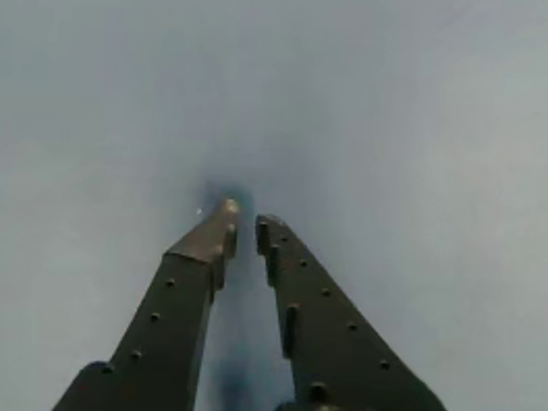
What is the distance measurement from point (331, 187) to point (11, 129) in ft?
0.328

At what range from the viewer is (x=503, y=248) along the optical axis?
0.163 metres

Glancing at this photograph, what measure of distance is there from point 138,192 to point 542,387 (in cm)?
13.4

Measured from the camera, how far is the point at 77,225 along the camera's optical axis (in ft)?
0.515

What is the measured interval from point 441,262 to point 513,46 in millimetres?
67

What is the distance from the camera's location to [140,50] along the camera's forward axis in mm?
146

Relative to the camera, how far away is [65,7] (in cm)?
14.3

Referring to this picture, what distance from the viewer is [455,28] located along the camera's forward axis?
149mm

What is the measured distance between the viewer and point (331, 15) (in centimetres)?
14.7

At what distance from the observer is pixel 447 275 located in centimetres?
16.4

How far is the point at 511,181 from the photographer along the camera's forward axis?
15.9 centimetres

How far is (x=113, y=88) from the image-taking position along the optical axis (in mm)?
149

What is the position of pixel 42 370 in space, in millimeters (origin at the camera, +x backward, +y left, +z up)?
(-167, 73, -51)

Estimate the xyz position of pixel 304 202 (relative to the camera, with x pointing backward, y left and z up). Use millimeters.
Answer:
(-158, -9, 1)

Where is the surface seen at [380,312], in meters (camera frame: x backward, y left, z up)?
(-0.166, -0.031, -0.030)

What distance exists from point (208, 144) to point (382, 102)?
0.054 m

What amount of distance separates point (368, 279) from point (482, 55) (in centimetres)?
7.4

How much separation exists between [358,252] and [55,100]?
0.103 meters
